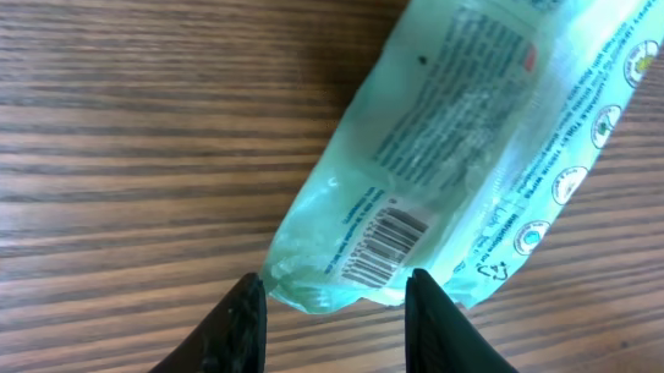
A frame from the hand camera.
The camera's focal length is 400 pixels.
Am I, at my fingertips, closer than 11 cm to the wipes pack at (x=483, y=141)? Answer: Yes
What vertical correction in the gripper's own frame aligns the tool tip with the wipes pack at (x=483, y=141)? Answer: Up: 3.3 cm
